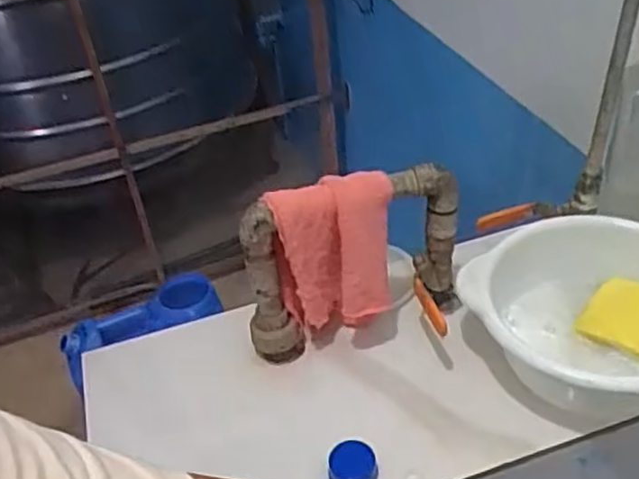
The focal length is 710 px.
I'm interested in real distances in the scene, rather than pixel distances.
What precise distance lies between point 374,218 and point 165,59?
1.013 meters

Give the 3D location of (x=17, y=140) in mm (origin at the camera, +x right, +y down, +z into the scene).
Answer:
(-657, -215, 1564)

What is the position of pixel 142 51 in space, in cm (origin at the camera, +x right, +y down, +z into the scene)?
(-35.4, -37.7, 143.9)

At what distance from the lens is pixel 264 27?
6.557ft

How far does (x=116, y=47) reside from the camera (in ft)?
4.642

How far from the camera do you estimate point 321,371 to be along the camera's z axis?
66.5 centimetres

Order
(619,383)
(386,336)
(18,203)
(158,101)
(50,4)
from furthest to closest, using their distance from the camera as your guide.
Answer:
1. (18,203)
2. (158,101)
3. (50,4)
4. (386,336)
5. (619,383)

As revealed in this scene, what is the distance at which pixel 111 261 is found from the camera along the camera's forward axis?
5.913 feet

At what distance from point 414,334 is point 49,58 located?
111.5 cm

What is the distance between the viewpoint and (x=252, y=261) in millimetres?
596

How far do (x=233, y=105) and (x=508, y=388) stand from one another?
1.146m

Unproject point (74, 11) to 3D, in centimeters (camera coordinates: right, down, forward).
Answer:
(-46.9, -43.7, 137.4)

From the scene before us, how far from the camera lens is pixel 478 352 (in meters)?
0.645

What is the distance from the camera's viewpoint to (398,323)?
0.679 meters

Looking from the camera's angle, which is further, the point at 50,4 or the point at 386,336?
the point at 50,4

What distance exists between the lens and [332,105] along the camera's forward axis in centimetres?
184.0

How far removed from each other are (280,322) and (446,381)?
0.159m

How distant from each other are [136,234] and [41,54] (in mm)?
483

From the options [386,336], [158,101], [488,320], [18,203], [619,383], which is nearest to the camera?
[619,383]

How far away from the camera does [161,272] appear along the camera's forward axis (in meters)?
1.907

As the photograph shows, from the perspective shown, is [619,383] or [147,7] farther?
[147,7]

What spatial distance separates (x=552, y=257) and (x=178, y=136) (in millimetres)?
1129

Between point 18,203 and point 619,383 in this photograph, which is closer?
point 619,383
